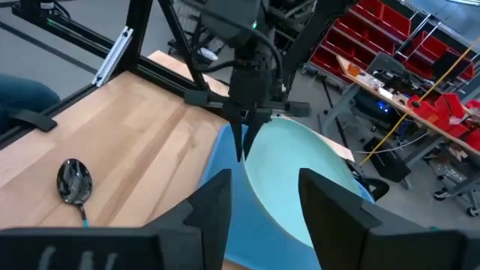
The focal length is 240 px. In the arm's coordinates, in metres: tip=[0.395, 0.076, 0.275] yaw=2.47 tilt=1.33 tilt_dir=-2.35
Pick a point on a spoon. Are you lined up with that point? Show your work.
Spoon: pixel (73, 178)
Going straight down, the gripper lands: below the image
Offset right in the image ≈ -0.149 m
Offset up in the image ≈ 0.144 m
Image right, in the arm's axes = (cos(yaw), sin(yaw)) = (cos(2.47), sin(2.47)) = (-0.783, 0.622)
Image up, in the arm's axes = (-sin(yaw), cos(yaw)) = (-0.622, -0.783)
Move = offset right × image right + offset up × image up = -0.149 × (-0.783, 0.622) + 0.144 × (-0.622, -0.783) = (0.027, -0.205) m
Goal = tip + move = (0.395, 0.076) + (0.027, -0.205) = (0.422, -0.129) m
Length of the move = √(0.027² + (-0.205)²) = 0.207 m
Lined up (within 0.02 m)? 0.207 ≥ 0.02, so no
